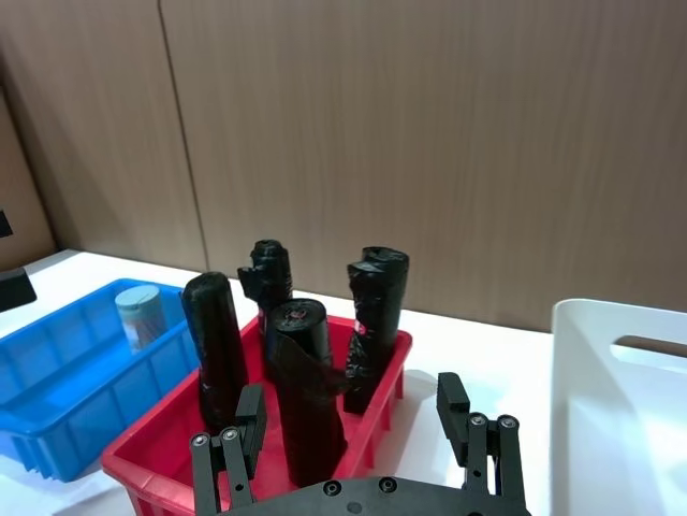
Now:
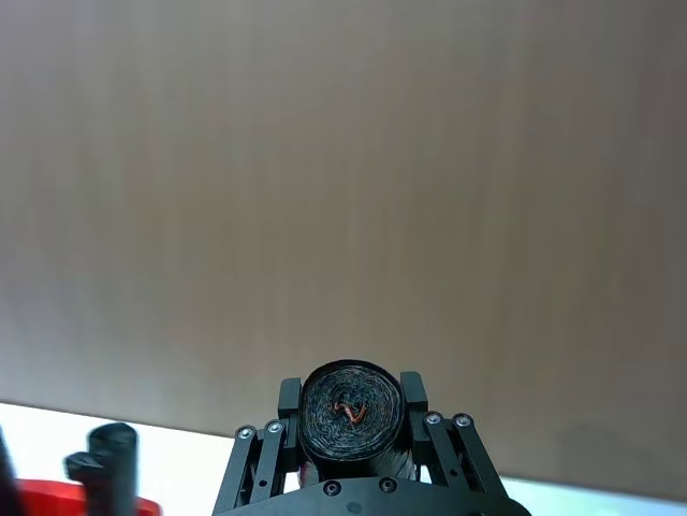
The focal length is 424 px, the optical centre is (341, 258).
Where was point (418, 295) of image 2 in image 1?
[671, 150]
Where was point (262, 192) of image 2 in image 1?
[504, 52]
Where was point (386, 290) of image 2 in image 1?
[632, 148]
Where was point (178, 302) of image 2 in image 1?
[402, 176]
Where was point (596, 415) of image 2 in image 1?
out of view
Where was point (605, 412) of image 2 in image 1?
out of view
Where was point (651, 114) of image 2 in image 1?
out of view
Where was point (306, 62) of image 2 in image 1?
out of view
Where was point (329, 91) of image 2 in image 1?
out of view
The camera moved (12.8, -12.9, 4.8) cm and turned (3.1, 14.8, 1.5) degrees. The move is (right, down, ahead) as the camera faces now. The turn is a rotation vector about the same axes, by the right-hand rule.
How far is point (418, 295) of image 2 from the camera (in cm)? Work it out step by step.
Match in image 1: (671, 150)
Lens distortion: small
With the camera's turn undone = (671, 150) rotated by (-3.1, -14.8, -1.5) degrees = (517, 182)
Parallax in y = 182 - 295 = -113 px
Pixels from centre = 182 - 258 = -76 px
Depth = (focal length * move down - pixels from centre * move ahead) / parallax = (424 * (-12.9) - (-76) * 4.8) / (-113) = (-5469.6 - (-364.8)) / (-113) = -5104.8 / (-113) = 45.2 cm
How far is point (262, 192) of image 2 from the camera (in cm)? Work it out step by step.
Match in image 1: (504, 52)
Lens distortion: small
With the camera's turn undone = (504, 52) rotated by (-3.1, -14.8, -1.5) degrees = (380, 88)
Parallax in x = 380 - 262 = 118 px
Pixels from centre = 380 - 341 = 39 px
Depth = (focal length * move right - pixels from centre * move ahead) / parallax = (424 * 12.8 - 39 * 4.8) / 118 = (5427.2 - 187.2) / 118 = 5240 / 118 = 44.4 cm
